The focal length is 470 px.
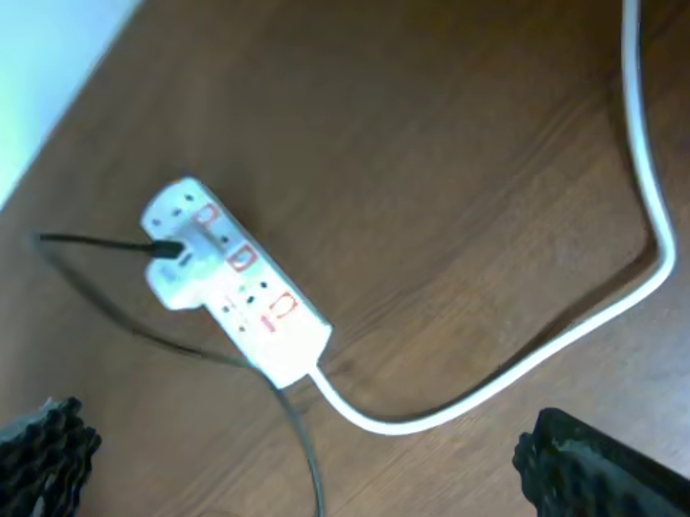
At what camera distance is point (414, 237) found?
0.377 metres

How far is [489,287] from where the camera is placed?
35.7 centimetres

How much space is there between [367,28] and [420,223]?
0.179m

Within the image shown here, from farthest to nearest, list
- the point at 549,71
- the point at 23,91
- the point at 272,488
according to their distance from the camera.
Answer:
the point at 23,91
the point at 272,488
the point at 549,71

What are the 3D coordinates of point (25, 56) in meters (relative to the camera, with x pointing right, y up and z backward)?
(-0.313, 0.198, -0.432)

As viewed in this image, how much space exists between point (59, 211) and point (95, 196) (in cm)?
5.5

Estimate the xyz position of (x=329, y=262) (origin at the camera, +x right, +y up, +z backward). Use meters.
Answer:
(-0.013, -0.003, -0.397)

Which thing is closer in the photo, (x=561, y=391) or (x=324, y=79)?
(x=561, y=391)

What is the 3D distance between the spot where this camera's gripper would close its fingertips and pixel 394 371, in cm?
28.7

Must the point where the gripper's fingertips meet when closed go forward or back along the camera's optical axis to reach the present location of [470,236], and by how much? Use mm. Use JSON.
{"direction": "forward", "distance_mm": 269}

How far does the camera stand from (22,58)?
1.412 feet

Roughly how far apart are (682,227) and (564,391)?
0.441ft

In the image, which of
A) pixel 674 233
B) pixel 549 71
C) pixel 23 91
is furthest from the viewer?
pixel 23 91

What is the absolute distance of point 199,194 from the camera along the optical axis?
0.414m

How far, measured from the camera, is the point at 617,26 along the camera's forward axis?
34.6 centimetres

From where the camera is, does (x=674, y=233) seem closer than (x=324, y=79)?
Yes

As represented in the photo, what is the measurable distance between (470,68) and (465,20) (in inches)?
1.61

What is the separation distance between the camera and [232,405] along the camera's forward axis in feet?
1.356

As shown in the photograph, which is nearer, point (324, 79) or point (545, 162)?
point (545, 162)

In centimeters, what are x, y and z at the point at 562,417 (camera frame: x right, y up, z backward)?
(4.0, -2.9, -8.8)

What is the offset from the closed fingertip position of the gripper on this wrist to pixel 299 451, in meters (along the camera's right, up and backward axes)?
(-0.032, -0.128, -0.296)

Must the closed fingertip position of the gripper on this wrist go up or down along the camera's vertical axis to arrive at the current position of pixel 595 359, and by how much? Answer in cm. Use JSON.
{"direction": "down", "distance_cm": 3.5}

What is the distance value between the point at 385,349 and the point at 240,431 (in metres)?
0.153

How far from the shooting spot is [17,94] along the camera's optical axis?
0.452 m

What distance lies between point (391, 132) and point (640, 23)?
18.7cm

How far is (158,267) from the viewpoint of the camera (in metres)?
0.381

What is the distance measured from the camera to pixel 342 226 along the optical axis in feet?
1.300
